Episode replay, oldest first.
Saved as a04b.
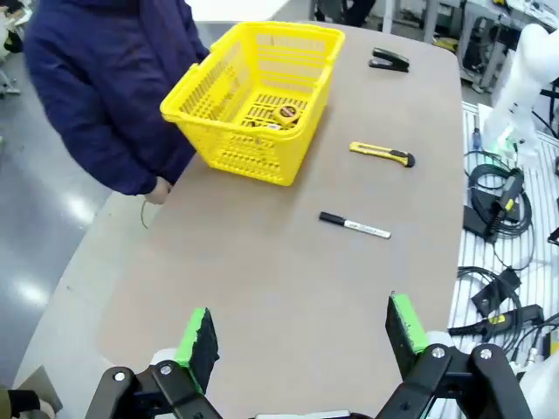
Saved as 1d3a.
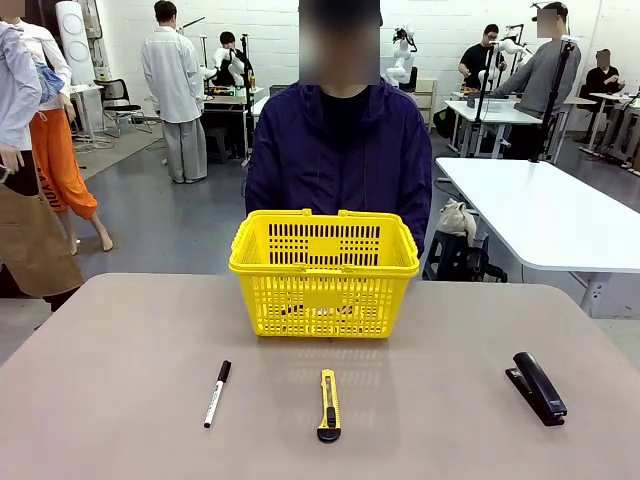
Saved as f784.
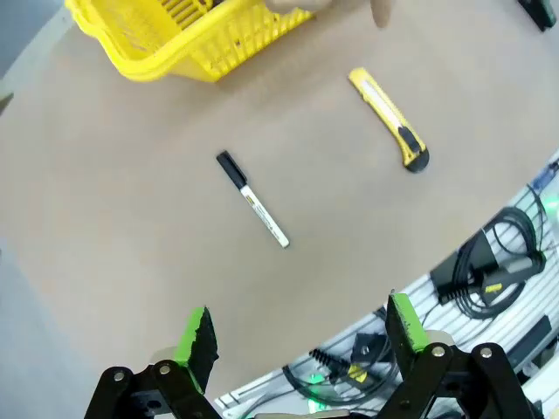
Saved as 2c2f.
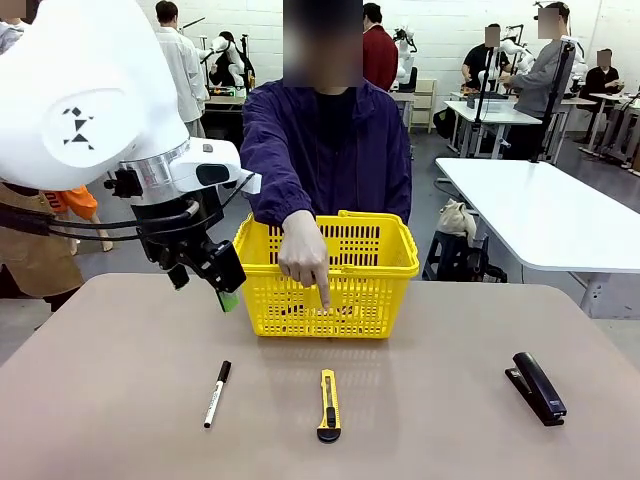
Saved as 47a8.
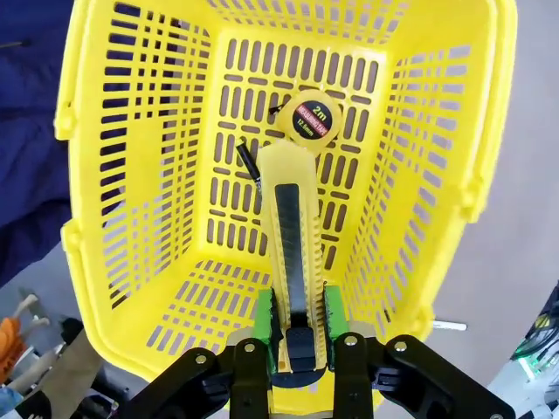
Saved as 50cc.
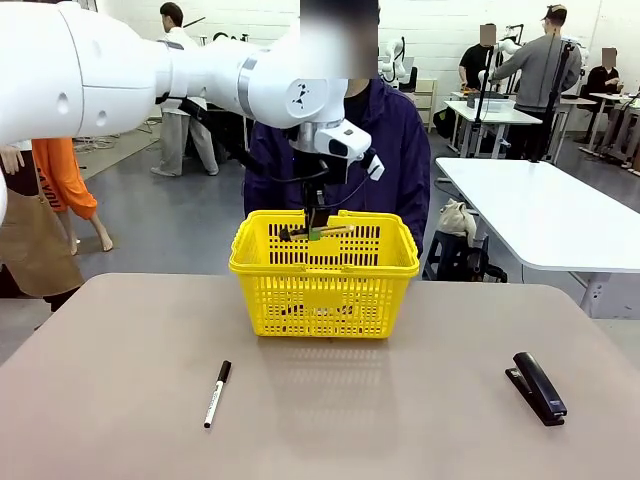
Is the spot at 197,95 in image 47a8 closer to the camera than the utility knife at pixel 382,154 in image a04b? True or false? True.
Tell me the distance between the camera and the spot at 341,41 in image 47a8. Approx. 28.4 centimeters.
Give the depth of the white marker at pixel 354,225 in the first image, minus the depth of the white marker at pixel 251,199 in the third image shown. 19.7 centimeters.
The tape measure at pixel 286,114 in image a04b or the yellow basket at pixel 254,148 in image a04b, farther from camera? The tape measure.
